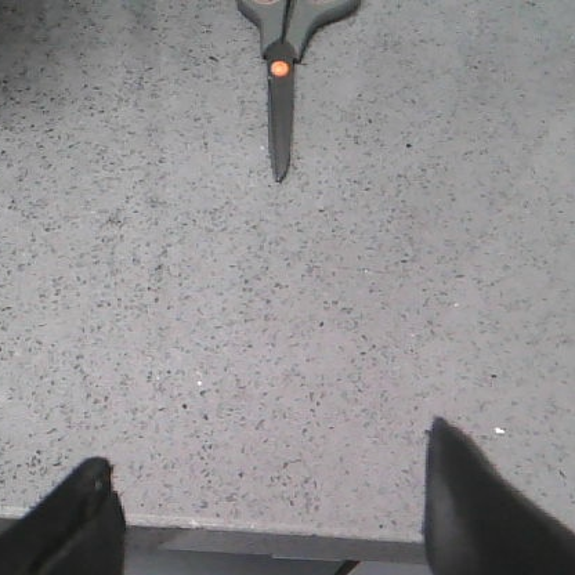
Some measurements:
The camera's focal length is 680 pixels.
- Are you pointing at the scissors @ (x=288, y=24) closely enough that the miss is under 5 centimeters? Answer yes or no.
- No
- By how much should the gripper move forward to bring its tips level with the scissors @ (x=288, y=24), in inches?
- 13.9 inches along the approach axis.
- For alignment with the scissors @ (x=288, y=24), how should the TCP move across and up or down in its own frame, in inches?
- Move 0.4 inches right and 3.6 inches up.
